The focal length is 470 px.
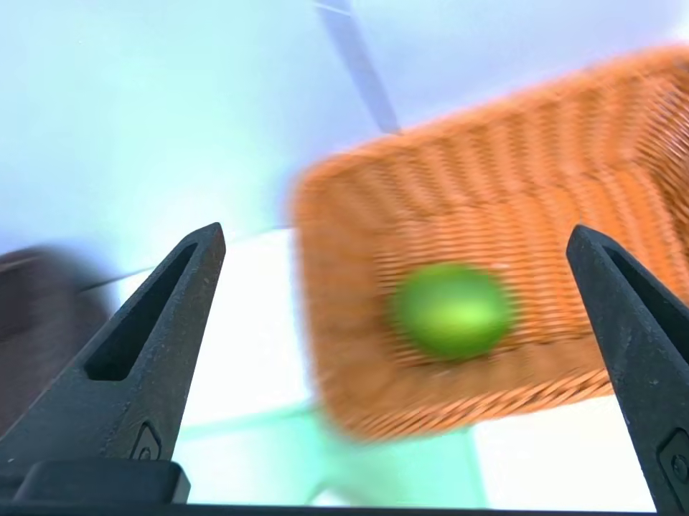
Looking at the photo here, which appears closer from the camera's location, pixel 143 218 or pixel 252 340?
pixel 143 218

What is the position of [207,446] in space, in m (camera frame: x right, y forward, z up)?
(-0.121, 0.411, -0.167)

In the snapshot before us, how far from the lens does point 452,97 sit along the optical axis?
0.319 metres

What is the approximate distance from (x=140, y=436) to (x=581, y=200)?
365 millimetres

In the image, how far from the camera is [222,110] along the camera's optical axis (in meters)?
0.293

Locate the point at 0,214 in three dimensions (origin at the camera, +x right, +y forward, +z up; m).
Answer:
(-0.266, 0.363, 0.034)

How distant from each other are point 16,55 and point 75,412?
9.46 inches

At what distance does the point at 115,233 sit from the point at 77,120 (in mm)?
157

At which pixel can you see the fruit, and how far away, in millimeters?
(451, 309), 301 millimeters

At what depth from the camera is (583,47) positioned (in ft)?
0.967

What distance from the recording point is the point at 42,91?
25.7cm

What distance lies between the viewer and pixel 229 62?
0.258 m

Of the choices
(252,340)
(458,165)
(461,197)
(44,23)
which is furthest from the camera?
(252,340)

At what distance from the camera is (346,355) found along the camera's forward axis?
0.323 m

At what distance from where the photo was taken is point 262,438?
39.7 centimetres

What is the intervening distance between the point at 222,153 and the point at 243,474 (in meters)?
0.264

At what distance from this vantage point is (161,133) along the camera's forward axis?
0.304 metres

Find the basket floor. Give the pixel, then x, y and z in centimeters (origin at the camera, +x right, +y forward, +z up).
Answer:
[608,187], at (20.4, 35.4, 5.5)

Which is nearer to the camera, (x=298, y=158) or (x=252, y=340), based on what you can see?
(x=298, y=158)
